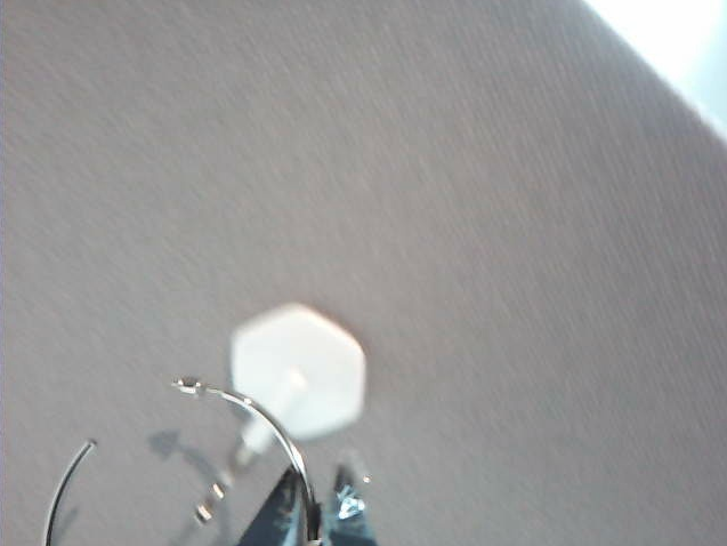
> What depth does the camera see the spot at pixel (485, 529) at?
13.6 cm
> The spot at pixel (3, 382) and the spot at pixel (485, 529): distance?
13.2 cm
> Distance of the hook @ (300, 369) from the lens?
12.7 cm
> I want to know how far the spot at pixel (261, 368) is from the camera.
12.8 cm
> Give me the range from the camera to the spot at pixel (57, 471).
14.2 cm
